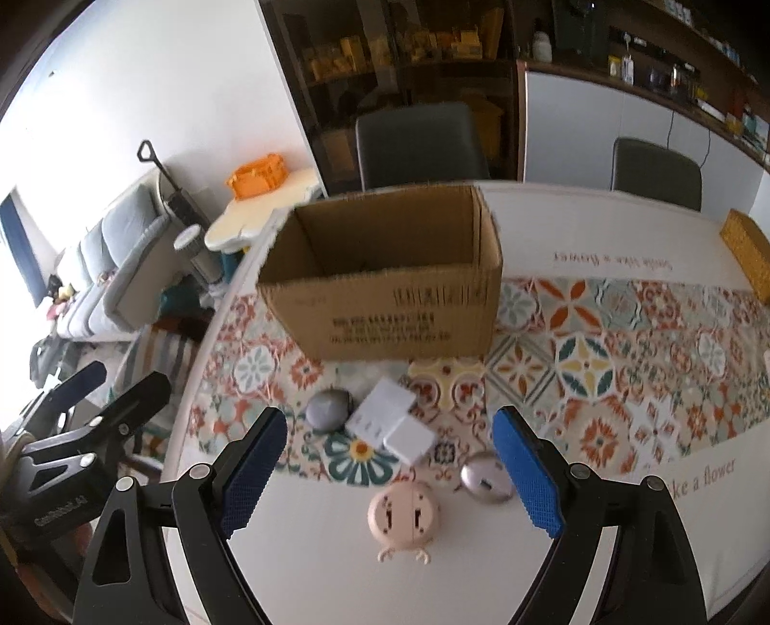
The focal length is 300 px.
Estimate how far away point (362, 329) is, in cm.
30.9
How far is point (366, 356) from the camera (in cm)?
35.7
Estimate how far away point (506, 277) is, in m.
0.41
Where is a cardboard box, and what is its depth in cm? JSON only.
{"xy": [391, 274], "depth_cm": 23.9}
